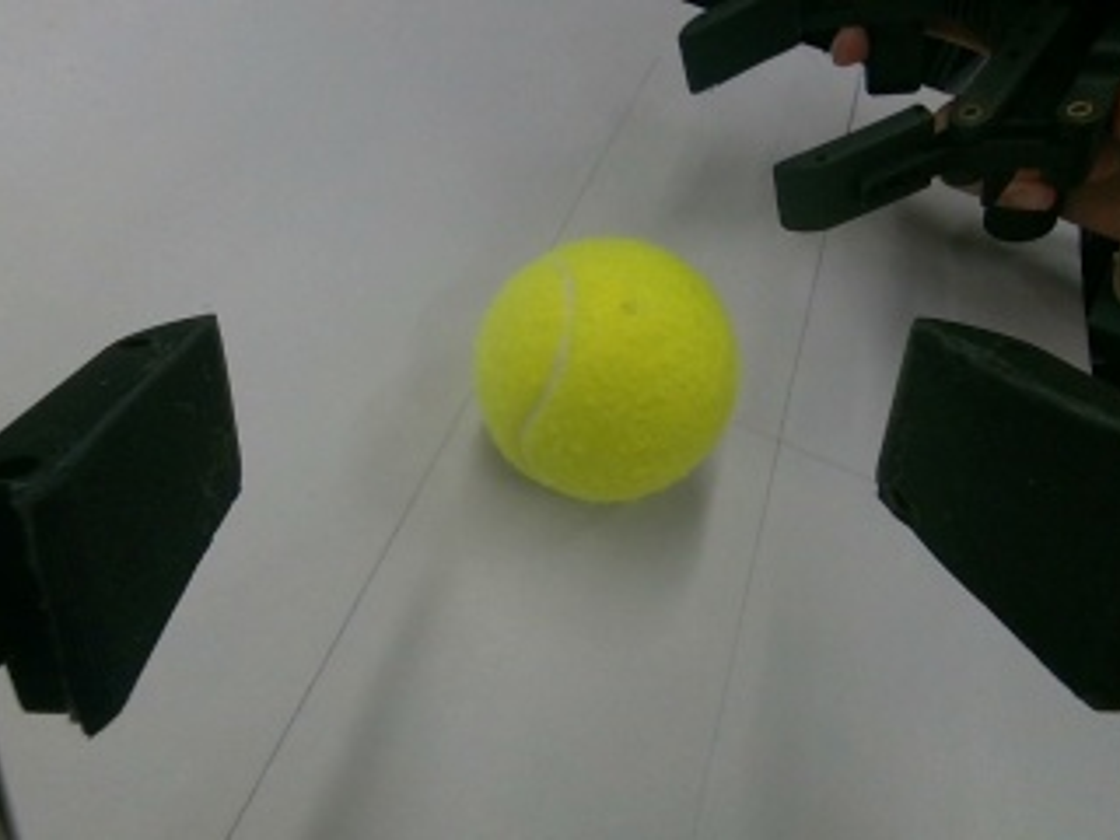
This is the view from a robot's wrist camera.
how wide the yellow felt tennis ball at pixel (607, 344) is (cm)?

6.1

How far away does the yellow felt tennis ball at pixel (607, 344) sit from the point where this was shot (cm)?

16.4

